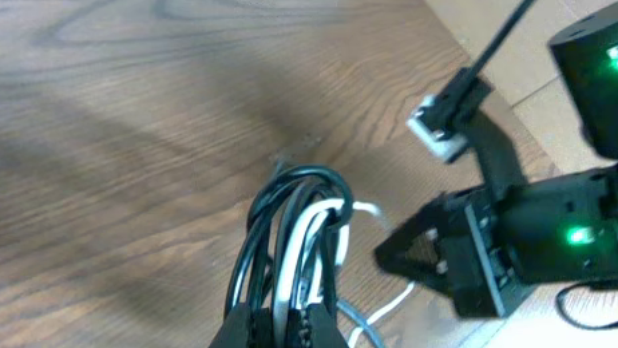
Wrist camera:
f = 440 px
Tell me which of the surface at [0, 233] and the surface at [408, 0] is more distant from the lens.
a. the surface at [408, 0]
b. the surface at [0, 233]
a
Work out how far the surface at [194, 125] is from the camera's viewpoint.
a. 92.8cm
b. 198.2cm
c. 43.4cm
c
Report the depth value at the surface at [106, 249].
a. 33.5cm
b. 83.6cm
c. 52.9cm
a
Compute the depth of the surface at [430, 238] in camera coordinates.
a. 17.7cm
b. 27.2cm
b
Compute the depth of the surface at [525, 198] in camera coordinates.
a. 23.4cm
b. 157.0cm
c. 44.2cm
d. 83.3cm
a
Can you tell how far the surface at [617, 35] is from the camera?
a. 61.0cm
b. 26.0cm
c. 39.8cm
d. 16.9cm
d
Distance between the surface at [194, 125] and the surface at [525, 198] please
a. 31.0cm
b. 16.5cm
c. 4.7cm
d. 8.8cm
a
